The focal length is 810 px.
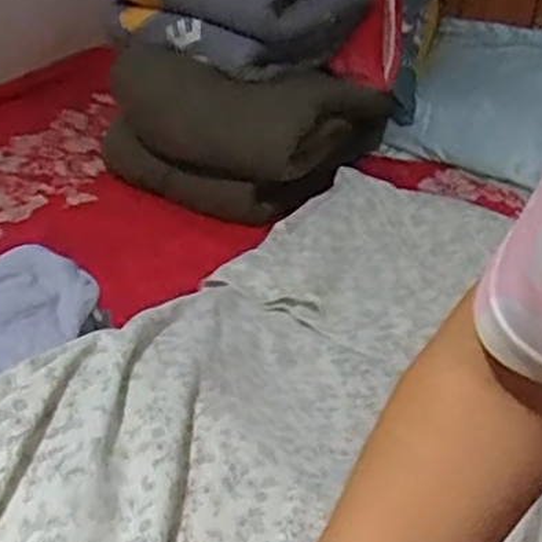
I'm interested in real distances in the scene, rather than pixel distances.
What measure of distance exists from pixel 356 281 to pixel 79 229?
0.569m

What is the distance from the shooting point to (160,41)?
1.666 meters

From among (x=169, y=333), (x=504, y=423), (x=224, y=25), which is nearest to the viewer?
(x=504, y=423)

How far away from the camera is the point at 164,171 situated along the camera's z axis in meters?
1.717

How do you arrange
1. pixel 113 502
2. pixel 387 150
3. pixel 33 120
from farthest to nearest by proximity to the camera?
pixel 33 120 → pixel 387 150 → pixel 113 502

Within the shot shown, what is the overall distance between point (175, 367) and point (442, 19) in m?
1.201

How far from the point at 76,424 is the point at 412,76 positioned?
1.229m

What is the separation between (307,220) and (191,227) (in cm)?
23.0

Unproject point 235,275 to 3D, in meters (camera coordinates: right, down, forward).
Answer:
(-0.059, 0.008, 1.342)

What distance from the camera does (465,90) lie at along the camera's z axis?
69.63 inches

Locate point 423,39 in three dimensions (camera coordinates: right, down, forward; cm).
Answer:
(33.5, -51.1, 177.7)

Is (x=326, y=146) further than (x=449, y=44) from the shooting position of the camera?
No

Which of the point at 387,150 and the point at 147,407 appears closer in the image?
the point at 147,407

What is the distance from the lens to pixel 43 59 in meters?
2.165

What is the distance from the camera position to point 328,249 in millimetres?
1413

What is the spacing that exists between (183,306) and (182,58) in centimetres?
76.1

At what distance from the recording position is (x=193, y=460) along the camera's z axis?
83.4cm

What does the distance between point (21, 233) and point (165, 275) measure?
0.315 metres

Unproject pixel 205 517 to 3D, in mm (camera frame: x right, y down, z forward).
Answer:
(-63, 238, 783)

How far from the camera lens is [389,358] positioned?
1.222 meters

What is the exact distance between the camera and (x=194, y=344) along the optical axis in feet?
3.321

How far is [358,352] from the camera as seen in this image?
4.002 feet

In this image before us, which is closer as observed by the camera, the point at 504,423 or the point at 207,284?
the point at 504,423
